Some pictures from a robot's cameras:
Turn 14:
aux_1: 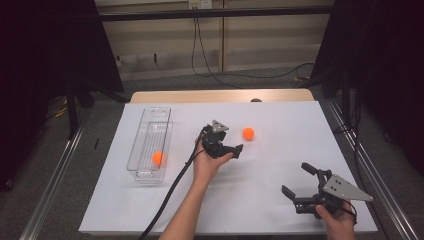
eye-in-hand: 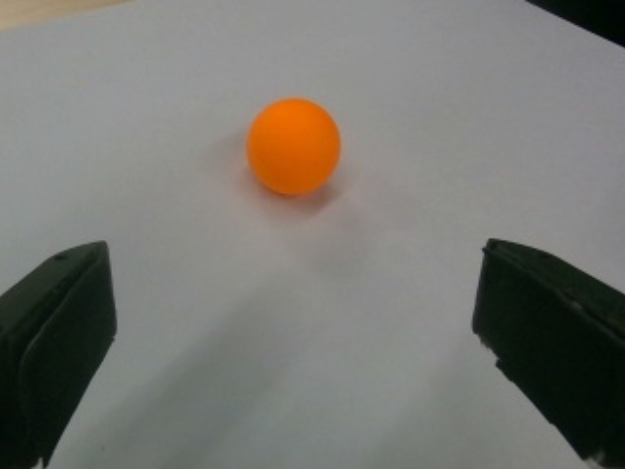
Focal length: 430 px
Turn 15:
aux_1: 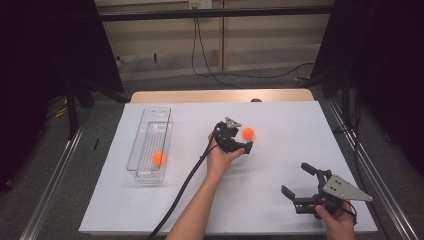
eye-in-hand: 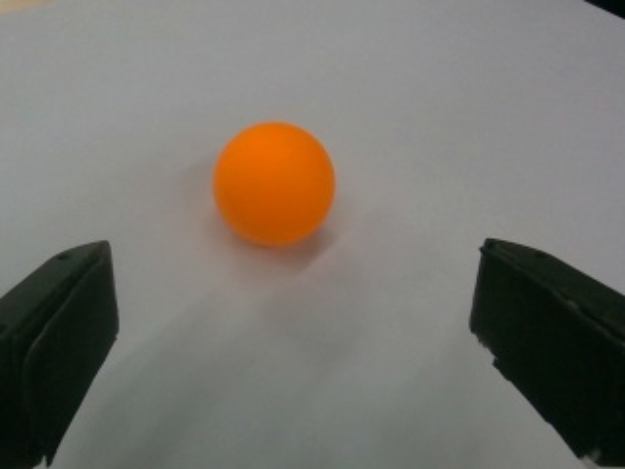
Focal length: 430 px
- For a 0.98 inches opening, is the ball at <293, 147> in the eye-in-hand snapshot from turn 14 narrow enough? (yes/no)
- No.
